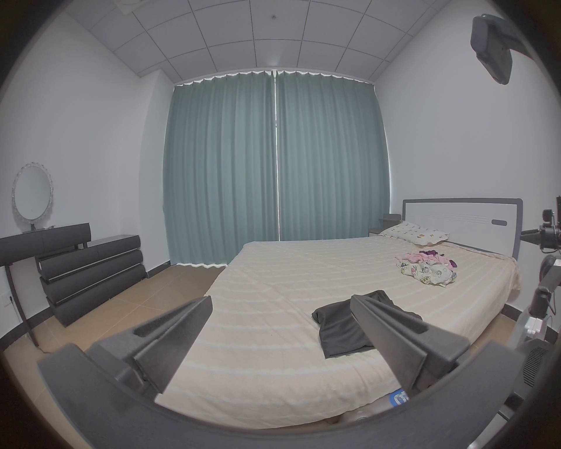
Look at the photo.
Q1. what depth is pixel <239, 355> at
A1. 29 centimeters.

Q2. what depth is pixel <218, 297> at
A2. 56 centimeters.

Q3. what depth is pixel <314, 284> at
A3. 67 centimeters.

